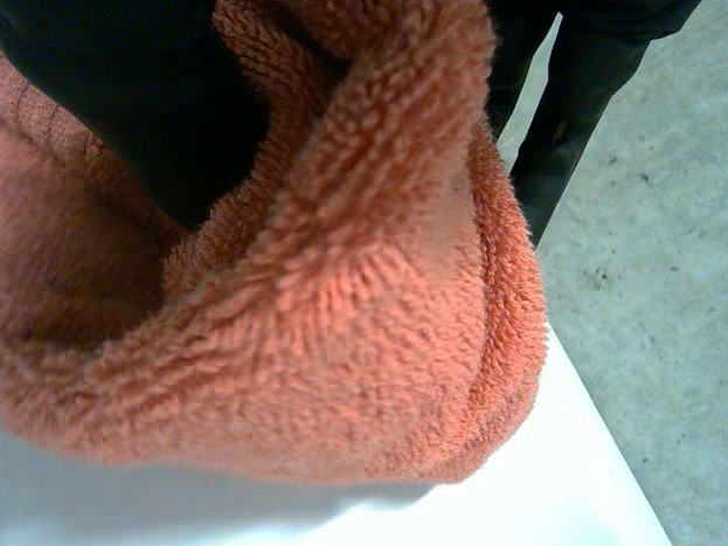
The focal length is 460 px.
The camera sees point (650, 248) at a depth of 0.50 metres.
Looking through the camera, point (644, 370) is about 0.49 metres away.
From where the picture was taken, point (701, 166) is about 0.48 metres away.
